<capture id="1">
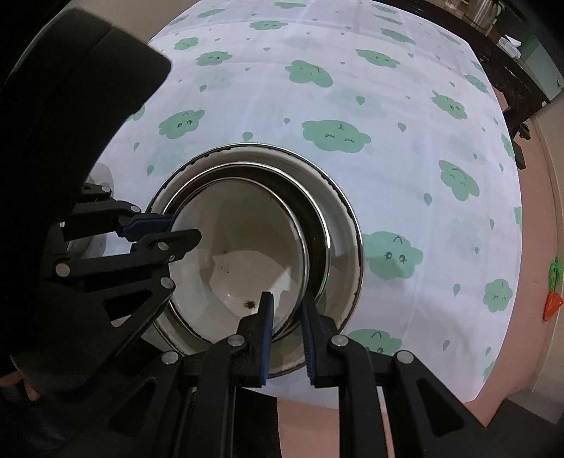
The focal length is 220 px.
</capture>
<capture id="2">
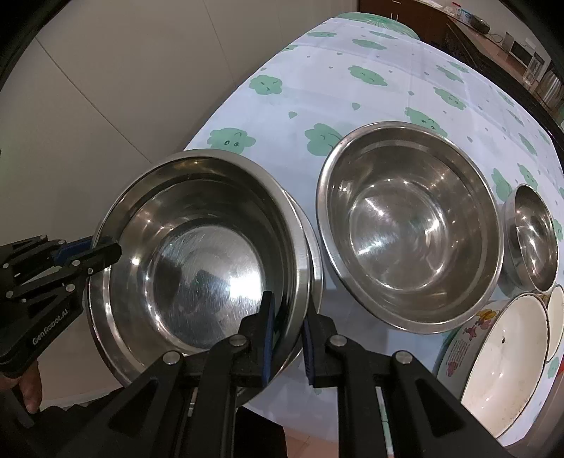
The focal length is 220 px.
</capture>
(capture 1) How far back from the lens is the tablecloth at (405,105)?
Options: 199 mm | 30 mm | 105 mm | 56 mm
199 mm
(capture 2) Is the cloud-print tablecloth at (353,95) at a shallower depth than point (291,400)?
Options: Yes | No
No
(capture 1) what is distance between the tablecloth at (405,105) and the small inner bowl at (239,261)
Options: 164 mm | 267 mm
267 mm
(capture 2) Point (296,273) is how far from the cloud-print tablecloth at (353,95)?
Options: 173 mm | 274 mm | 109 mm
274 mm
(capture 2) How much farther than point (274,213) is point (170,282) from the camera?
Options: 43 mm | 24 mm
43 mm
